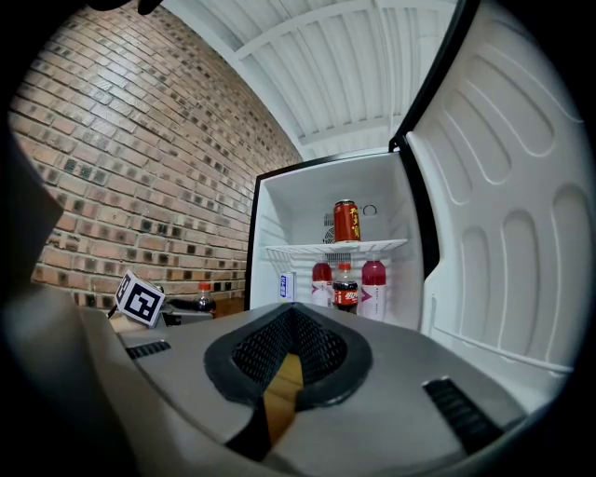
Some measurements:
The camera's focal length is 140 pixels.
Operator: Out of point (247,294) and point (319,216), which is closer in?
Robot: point (247,294)
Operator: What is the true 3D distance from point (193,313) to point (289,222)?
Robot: 40.8 centimeters
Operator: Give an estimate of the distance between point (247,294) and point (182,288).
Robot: 41.6 centimeters
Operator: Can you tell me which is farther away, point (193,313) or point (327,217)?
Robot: point (327,217)
